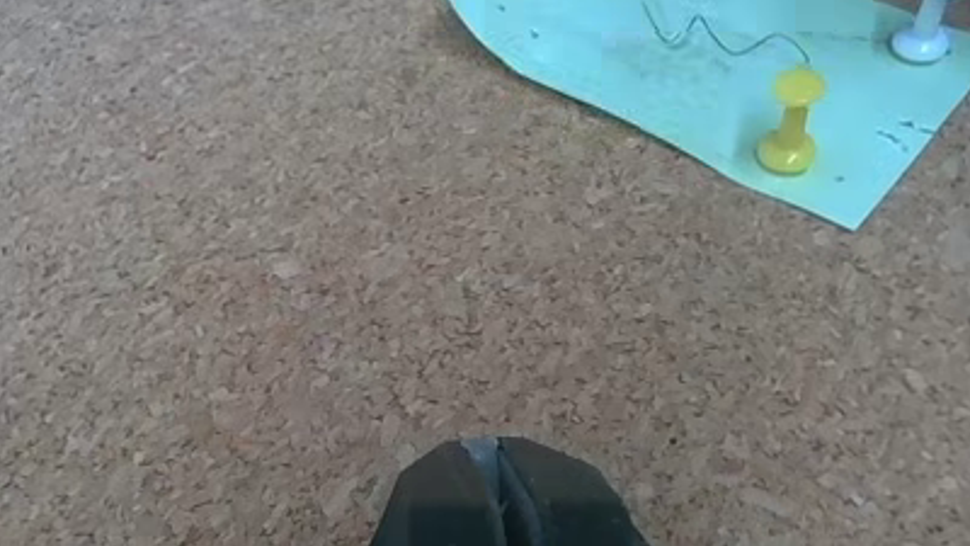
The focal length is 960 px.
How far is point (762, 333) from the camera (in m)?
0.12
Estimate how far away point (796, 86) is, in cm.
12.7
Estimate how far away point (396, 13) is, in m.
0.16
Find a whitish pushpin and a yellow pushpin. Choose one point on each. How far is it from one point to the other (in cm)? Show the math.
Whitish pushpin: pixel (922, 42), depth: about 14.3 cm
Yellow pushpin: pixel (786, 149), depth: about 13.1 cm
Difference across the image: about 3.2 cm
Depth difference = 14.3 - 13.1 = 1.2 cm
Straight-line distance = sqrt(difference across the image^2 + depth difference^2) = sqrt(3.2^2 + 1.2^2) = 3.4 cm
